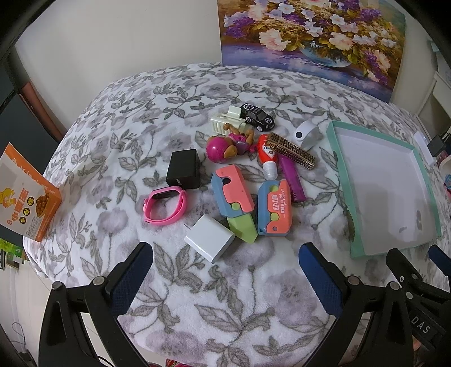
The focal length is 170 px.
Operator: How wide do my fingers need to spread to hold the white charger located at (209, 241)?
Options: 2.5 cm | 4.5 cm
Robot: 4.5 cm
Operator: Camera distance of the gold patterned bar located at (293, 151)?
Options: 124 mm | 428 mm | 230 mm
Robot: 230 mm
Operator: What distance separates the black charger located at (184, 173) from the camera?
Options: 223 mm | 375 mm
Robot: 223 mm
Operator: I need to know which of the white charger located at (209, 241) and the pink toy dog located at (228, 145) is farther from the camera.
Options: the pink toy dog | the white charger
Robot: the pink toy dog
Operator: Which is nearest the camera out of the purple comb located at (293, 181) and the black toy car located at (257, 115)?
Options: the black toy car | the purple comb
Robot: the purple comb
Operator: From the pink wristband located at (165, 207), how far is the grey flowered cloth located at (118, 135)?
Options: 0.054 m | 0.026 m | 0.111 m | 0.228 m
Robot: 0.228 m
